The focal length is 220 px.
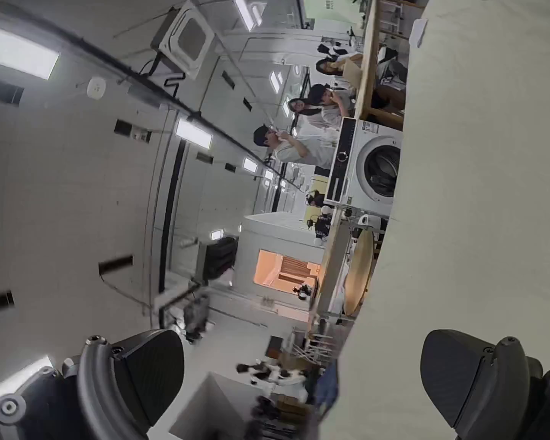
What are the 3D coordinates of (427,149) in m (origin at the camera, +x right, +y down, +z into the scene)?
(0.463, -0.225, 0.534)

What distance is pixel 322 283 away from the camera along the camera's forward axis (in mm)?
1437

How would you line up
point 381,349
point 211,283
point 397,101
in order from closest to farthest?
point 381,349 → point 397,101 → point 211,283

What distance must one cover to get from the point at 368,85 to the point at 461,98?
1.110m

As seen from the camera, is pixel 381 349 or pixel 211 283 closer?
pixel 381 349

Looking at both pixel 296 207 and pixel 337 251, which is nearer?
pixel 337 251

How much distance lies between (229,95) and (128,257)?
264.03 inches

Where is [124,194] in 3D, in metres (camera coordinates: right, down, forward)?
(-3.623, -0.630, 4.426)

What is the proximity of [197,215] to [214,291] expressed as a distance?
2915mm

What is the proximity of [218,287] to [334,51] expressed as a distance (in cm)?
694.4

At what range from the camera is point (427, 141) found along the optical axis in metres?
0.537

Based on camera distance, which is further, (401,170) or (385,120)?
(385,120)

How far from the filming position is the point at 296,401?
3531mm

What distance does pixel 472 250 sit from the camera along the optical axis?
0.882 ft

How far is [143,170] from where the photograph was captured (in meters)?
4.822

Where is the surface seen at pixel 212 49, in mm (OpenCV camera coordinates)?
(-2180, -5482, 5467)

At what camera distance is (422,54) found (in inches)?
22.69

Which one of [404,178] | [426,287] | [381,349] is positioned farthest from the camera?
[404,178]

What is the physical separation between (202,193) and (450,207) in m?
8.068

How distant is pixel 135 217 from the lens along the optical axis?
492.5 cm

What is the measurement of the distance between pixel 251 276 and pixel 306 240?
6.831 feet

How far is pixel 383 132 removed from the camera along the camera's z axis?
4.027ft

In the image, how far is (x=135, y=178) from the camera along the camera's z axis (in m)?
4.638
